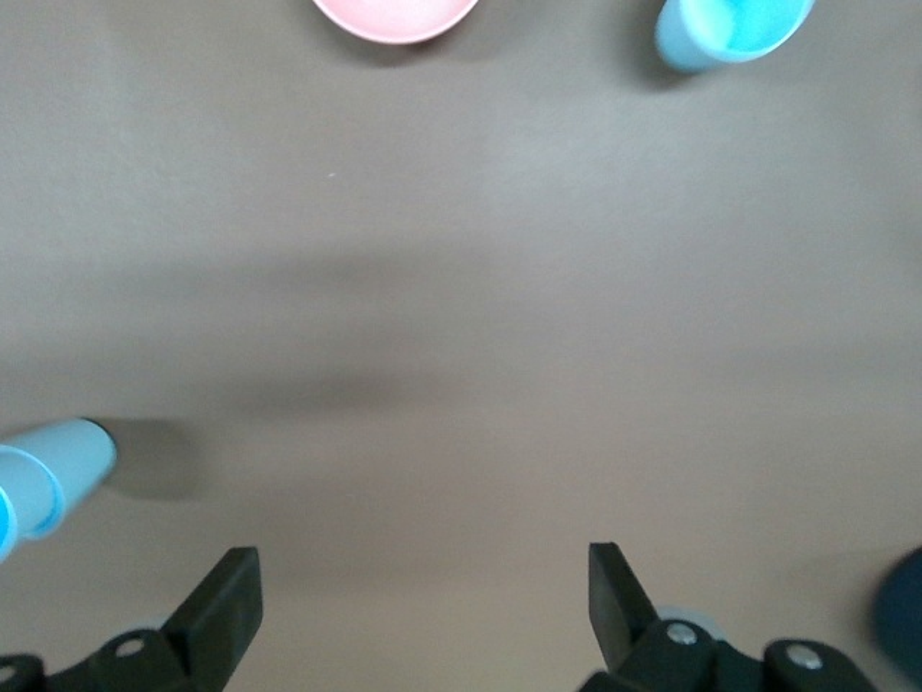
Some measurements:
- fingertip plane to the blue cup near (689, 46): 0.217 metres
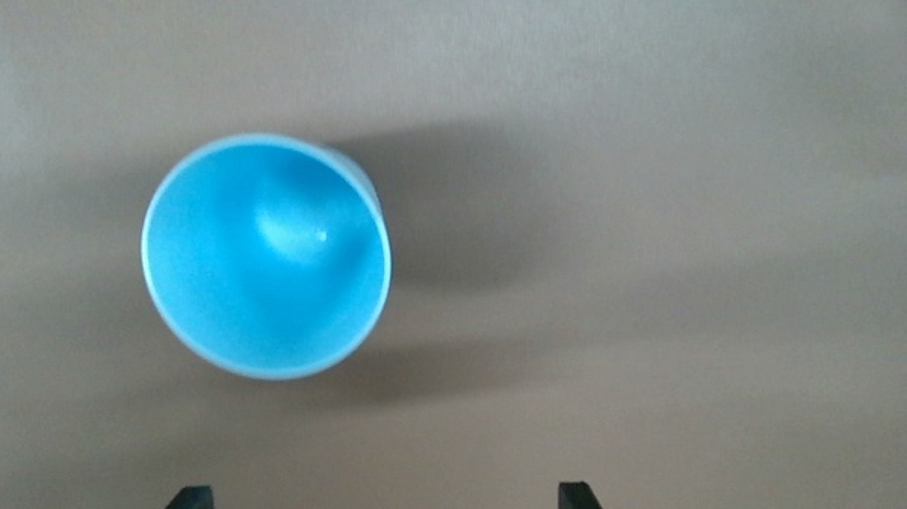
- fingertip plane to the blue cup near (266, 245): 0.101 metres
